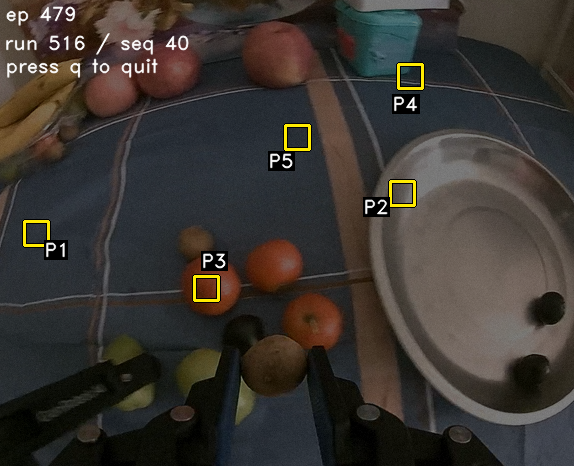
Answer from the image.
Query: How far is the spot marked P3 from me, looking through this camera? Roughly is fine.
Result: I'd say 18 cm.
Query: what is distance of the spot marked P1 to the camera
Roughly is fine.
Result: I'd say 26 cm.
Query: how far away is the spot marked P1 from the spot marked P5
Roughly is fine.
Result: The distance is about 29 cm.
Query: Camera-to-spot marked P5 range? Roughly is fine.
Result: Roughly 27 cm.
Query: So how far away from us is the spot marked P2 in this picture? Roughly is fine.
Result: The camera is 22 cm from the spot marked P2.
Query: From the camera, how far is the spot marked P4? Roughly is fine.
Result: 32 cm.
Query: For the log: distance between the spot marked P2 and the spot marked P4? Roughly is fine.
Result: ~20 cm
